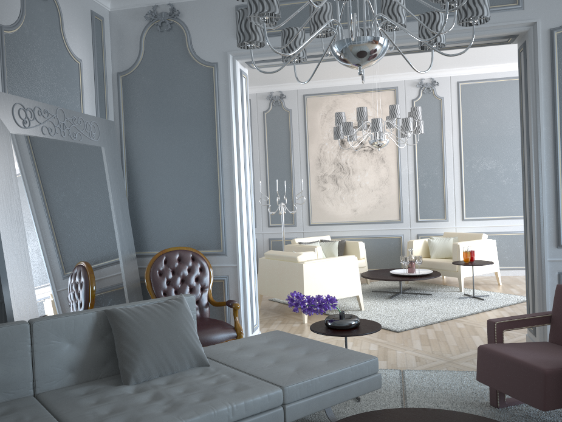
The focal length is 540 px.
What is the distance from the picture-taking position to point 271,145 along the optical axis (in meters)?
7.67

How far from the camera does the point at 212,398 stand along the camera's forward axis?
213cm

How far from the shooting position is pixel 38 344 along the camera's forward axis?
2287mm

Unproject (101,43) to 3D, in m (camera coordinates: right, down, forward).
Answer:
(-1.35, -1.26, 4.04)

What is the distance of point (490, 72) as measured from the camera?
278 inches

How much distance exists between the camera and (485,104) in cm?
709

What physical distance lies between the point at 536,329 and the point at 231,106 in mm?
2649

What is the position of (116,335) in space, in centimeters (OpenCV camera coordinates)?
(-74, 55, 240)

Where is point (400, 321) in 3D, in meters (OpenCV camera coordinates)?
(1.06, 0.98, 4.80)

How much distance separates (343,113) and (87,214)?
324cm

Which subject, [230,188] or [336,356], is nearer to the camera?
[336,356]

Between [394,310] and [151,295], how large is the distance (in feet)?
8.34

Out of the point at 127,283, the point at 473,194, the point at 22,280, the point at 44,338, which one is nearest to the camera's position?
the point at 44,338

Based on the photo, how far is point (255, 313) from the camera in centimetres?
424

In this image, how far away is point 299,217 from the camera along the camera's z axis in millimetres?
7624

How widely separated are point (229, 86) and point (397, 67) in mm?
3561

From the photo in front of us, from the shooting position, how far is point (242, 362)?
2.60m

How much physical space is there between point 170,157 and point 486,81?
478 cm

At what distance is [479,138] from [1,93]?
233 inches

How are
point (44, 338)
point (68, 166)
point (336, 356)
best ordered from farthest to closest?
point (68, 166)
point (336, 356)
point (44, 338)

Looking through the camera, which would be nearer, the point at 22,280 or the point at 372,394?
the point at 22,280

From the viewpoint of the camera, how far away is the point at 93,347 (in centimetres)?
243

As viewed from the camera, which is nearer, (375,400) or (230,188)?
(375,400)
